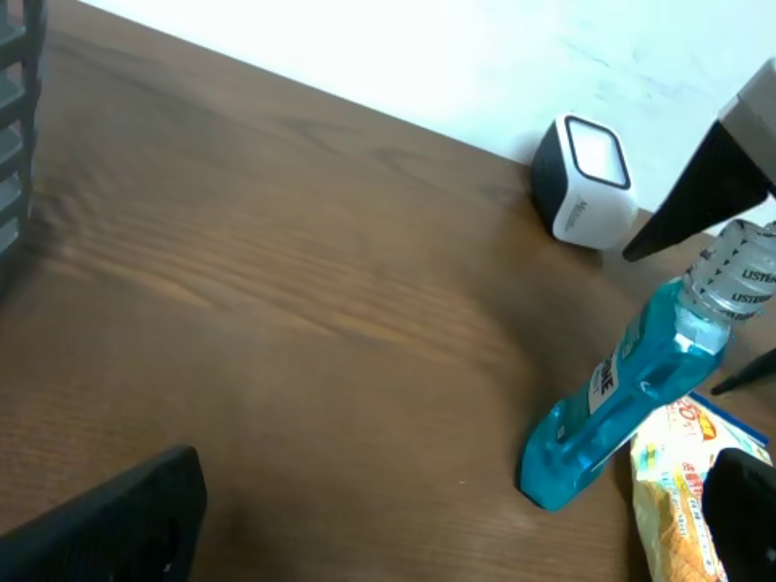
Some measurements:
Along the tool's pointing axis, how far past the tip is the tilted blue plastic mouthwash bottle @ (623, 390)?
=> Still 0.123 metres.
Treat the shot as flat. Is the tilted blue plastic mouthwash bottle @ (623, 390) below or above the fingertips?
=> In the shot, the tilted blue plastic mouthwash bottle @ (623, 390) is above the fingertips.
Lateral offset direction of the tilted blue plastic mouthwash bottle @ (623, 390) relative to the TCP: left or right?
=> The tilted blue plastic mouthwash bottle @ (623, 390)? right.
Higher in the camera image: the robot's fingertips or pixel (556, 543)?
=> The robot's fingertips are higher in the camera image.
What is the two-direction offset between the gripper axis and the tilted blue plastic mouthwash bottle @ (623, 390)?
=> Shift 0.079 metres to the right and 0.072 metres down.
